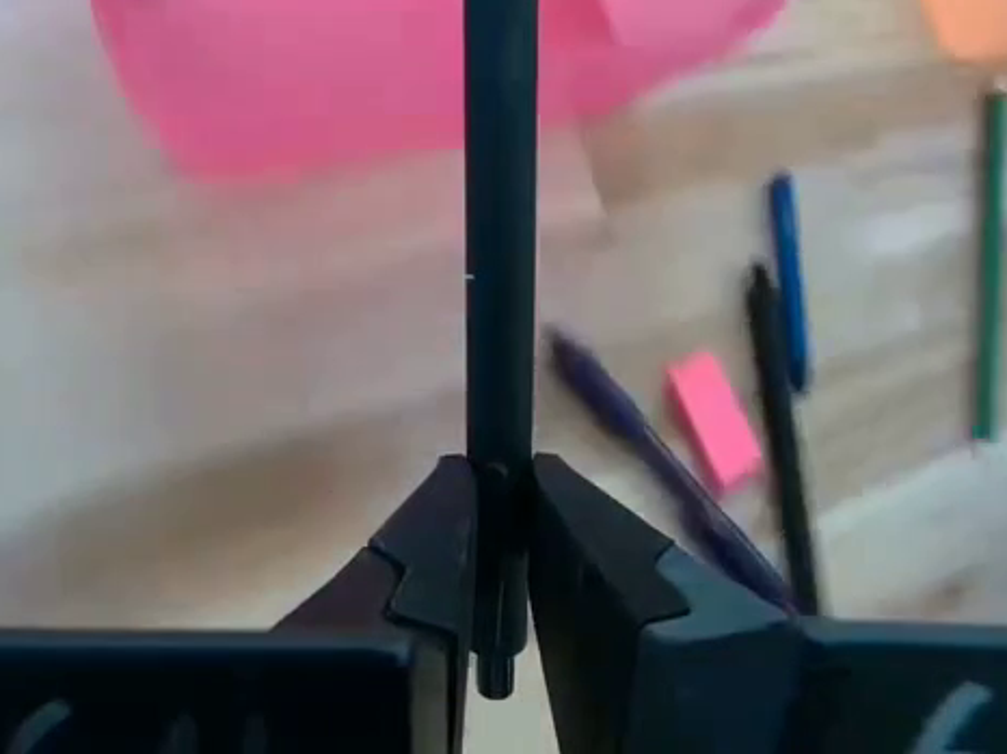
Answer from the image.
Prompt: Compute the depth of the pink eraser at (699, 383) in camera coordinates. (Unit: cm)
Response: 25.3 cm.

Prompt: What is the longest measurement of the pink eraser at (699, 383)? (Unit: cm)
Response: 4.8 cm.

